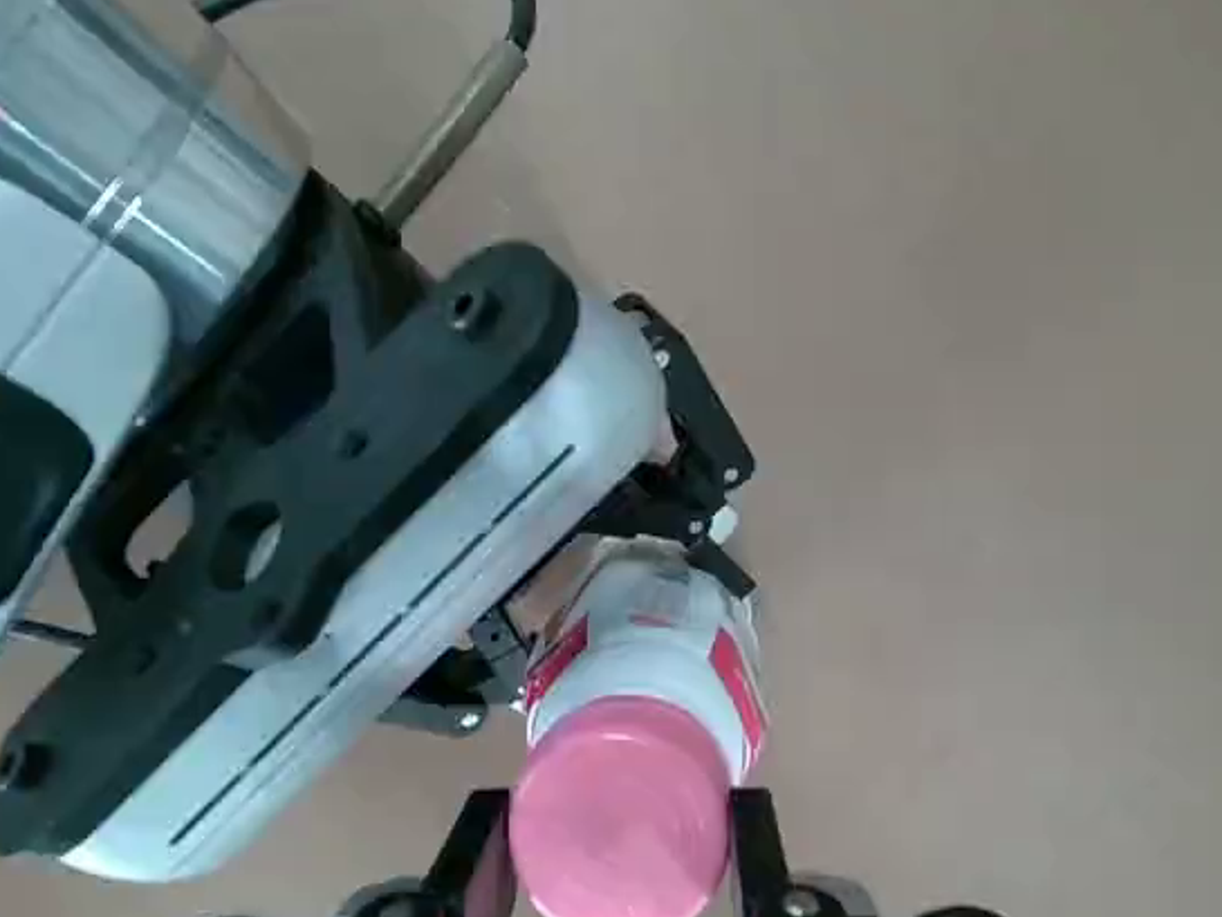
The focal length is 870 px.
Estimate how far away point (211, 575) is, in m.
0.122
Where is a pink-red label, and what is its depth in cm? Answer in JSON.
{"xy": [727, 662], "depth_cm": 18.2}
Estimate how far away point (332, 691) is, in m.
0.127
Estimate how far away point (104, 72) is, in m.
0.123
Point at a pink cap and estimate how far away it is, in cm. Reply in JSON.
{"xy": [622, 790], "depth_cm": 13.5}
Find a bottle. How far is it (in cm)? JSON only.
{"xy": [642, 682], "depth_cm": 15.9}
